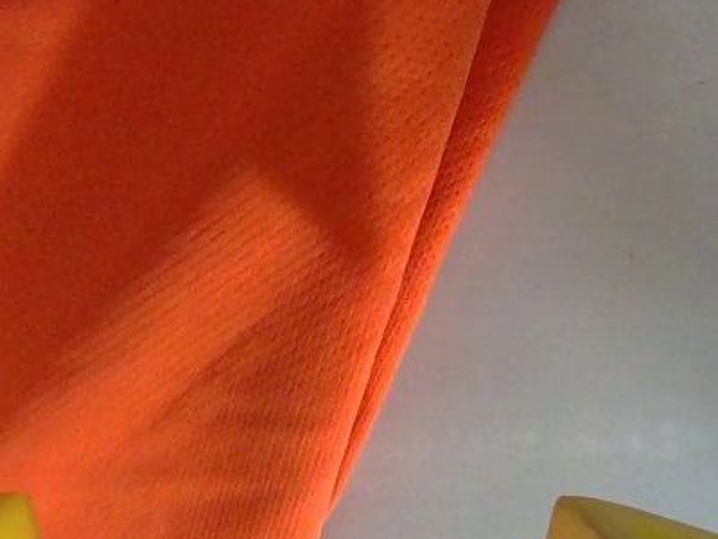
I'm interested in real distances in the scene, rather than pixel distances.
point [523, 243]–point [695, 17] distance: 4.2 cm
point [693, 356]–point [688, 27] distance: 5.4 cm
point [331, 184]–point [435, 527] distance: 8.0 cm
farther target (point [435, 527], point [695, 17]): point [435, 527]
